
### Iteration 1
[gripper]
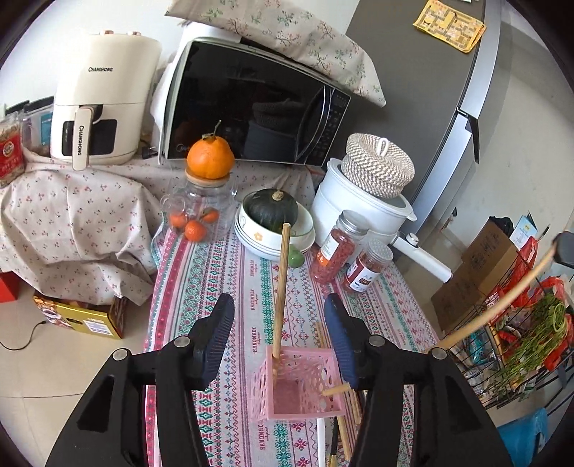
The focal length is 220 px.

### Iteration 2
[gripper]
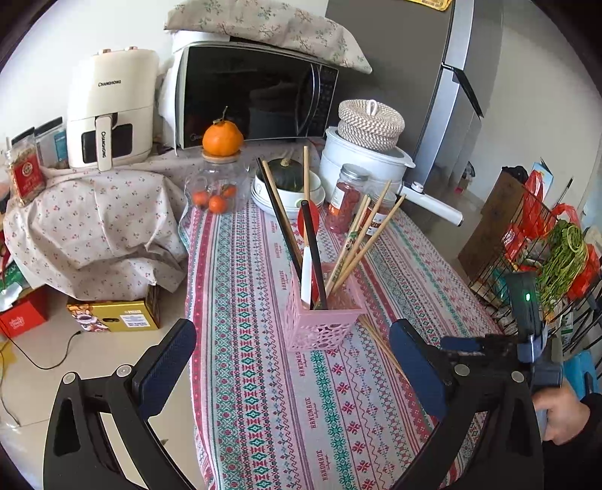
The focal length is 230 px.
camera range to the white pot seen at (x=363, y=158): 0.469 m.
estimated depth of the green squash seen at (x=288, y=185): 0.477 m.
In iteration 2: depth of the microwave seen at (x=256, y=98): 0.478 m.
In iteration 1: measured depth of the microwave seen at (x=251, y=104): 0.403 m.
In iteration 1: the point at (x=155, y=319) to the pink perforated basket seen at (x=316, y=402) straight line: 0.241 m.
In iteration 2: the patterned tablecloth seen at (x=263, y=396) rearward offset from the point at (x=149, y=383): 0.180 m.
